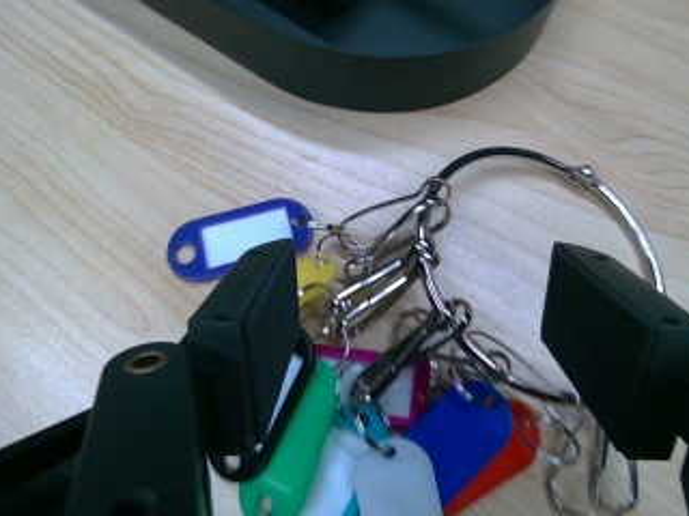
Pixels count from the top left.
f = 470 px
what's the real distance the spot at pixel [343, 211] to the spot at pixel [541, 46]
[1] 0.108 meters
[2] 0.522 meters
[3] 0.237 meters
[1] 0.108 meters
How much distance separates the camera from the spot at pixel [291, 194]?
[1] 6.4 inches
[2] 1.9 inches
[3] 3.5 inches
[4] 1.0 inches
[1] 6.4 inches
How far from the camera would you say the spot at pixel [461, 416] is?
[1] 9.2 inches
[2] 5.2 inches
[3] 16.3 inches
[2] 5.2 inches
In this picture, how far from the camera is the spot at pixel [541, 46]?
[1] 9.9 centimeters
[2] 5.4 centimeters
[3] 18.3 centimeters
[3] 18.3 centimeters
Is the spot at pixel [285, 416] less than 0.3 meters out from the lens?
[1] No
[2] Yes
[2] Yes
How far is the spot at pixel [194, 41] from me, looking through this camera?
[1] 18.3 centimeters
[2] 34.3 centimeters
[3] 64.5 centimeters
[1] 18.3 centimeters
